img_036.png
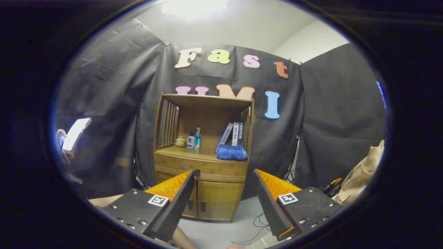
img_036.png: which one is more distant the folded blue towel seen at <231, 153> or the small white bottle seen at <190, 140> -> the small white bottle
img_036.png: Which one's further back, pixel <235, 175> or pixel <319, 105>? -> pixel <319, 105>
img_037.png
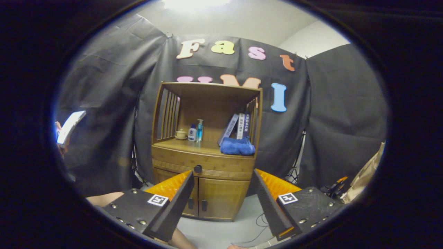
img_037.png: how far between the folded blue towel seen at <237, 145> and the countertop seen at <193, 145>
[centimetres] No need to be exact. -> 29 centimetres
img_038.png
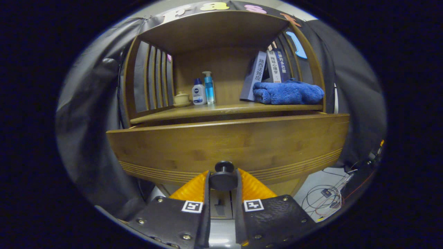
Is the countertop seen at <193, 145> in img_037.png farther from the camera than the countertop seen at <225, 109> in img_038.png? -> yes
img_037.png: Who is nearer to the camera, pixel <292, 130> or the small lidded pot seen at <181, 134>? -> the small lidded pot seen at <181, 134>
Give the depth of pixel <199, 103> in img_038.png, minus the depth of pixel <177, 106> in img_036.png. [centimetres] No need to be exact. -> -42 centimetres
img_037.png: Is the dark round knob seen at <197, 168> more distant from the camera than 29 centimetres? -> yes
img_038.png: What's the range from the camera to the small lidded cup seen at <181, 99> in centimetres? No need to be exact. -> 48 centimetres
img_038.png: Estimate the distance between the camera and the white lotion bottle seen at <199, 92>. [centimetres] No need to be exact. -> 48 centimetres
